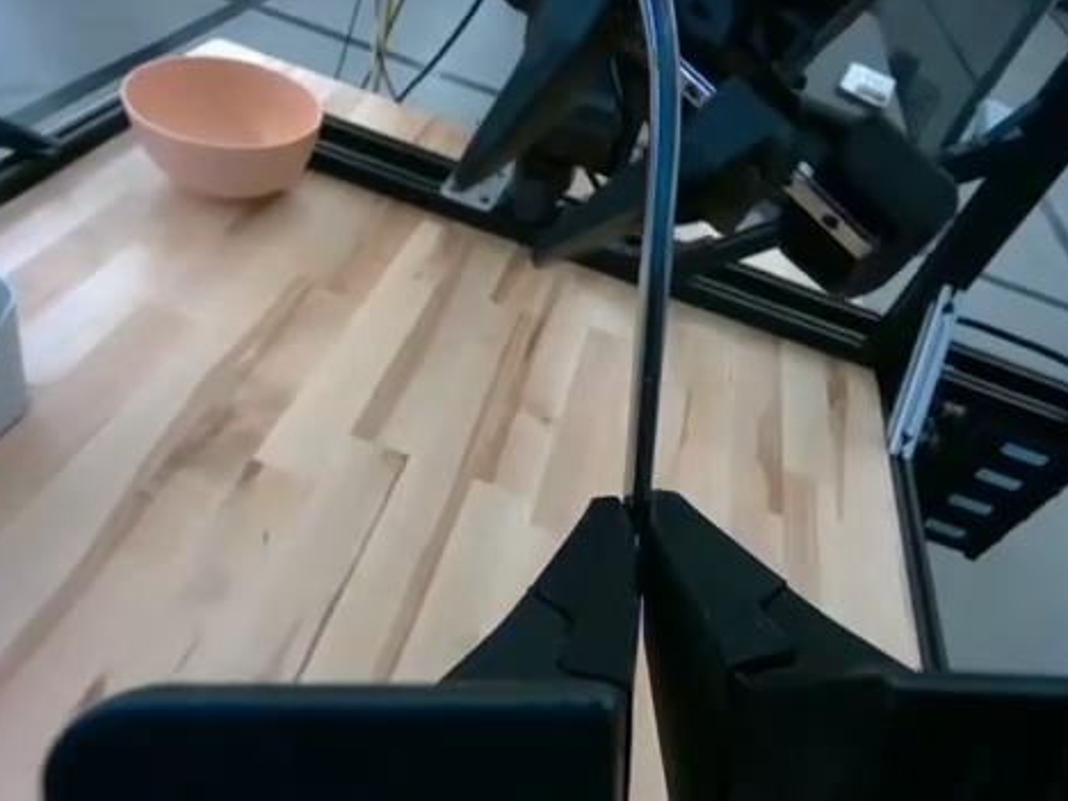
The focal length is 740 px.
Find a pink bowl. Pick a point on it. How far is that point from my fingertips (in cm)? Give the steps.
Where the fingertips would meet: pixel (627, 526), depth ≈ 11.0 cm
Pink bowl: pixel (224, 117), depth ≈ 64.5 cm
Forward = object depth − fingertip depth = 64.5 − 11.0 = 53.5 cm
Right of the fingertips ≈ -30.4 cm
Down from the fingertips ≈ -26.5 cm
Straight-line distance = √(forward² + right² + down²) = √(53.5² + (-30.4)² + (-26.5)²) = 67.0 cm
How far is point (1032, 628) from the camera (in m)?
1.704
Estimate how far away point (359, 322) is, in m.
0.563
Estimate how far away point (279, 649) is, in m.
0.381
